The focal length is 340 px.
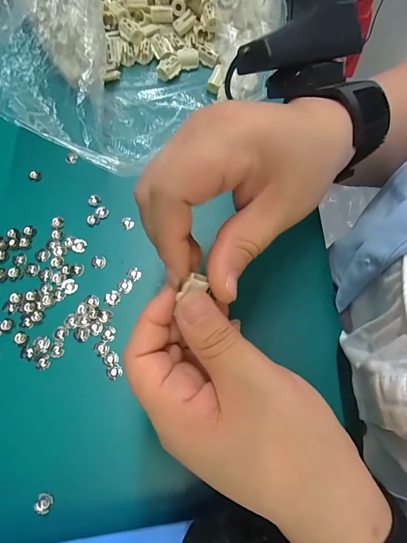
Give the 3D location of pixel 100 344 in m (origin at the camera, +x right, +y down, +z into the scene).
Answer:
(-0.072, 0.051, 0.242)

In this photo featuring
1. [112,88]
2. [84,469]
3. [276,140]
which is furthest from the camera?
[112,88]

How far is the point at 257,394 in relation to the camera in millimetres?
131

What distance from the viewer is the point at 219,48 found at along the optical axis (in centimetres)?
33.5

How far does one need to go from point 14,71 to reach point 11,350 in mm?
205

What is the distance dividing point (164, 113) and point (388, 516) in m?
0.321

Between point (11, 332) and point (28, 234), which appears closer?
point (11, 332)

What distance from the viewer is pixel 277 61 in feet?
0.595

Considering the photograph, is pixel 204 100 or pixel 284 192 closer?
pixel 284 192

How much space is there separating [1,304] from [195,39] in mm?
302

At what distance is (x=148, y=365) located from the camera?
6.00 inches

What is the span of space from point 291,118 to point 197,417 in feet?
0.448

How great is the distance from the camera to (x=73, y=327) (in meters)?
0.244

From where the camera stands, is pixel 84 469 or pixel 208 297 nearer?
pixel 208 297

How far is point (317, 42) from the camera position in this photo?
190mm

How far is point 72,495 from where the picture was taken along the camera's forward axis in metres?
0.210

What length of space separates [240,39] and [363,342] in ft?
0.976

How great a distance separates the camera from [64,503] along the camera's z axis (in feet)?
0.682

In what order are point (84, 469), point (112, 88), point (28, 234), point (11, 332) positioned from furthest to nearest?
point (112, 88), point (28, 234), point (11, 332), point (84, 469)

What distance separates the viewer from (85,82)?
0.258m

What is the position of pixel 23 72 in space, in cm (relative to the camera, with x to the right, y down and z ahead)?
(-13.6, -15.1, 26.2)

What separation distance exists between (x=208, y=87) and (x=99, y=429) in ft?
1.012

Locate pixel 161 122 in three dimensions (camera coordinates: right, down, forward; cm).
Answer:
(-3.8, -13.6, 31.3)
